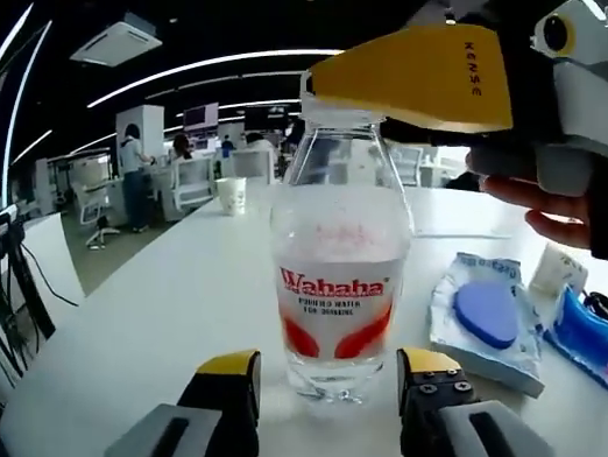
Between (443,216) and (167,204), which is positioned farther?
(167,204)

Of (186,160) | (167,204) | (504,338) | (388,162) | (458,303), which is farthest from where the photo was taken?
(167,204)

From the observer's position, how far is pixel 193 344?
0.587ft

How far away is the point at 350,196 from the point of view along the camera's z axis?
79 millimetres

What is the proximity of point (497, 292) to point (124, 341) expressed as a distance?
39.6cm

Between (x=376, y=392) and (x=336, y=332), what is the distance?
0.092 metres

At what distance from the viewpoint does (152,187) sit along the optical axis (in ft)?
9.456

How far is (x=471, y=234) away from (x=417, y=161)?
3.005m

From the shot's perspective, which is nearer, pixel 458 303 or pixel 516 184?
pixel 516 184

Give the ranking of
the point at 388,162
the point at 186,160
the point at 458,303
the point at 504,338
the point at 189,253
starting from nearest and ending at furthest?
the point at 388,162 → the point at 504,338 → the point at 458,303 → the point at 189,253 → the point at 186,160

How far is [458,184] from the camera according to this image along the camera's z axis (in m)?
2.249

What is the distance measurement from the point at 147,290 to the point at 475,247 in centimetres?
51.4

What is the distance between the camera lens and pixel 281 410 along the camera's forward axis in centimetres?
12.4

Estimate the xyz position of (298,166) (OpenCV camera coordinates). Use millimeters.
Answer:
(-2, -22, 85)

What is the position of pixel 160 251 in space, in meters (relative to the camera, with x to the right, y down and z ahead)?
(-0.250, 0.034, 0.374)

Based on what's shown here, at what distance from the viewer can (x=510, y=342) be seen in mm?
139

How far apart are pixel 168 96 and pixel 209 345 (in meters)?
5.957

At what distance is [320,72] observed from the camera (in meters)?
0.074

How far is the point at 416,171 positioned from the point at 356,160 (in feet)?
11.158

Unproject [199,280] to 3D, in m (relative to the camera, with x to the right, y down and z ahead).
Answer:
(-0.131, 0.062, 0.284)

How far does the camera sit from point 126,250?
2.328m

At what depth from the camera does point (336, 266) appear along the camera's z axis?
3.11 inches

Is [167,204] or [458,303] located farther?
[167,204]
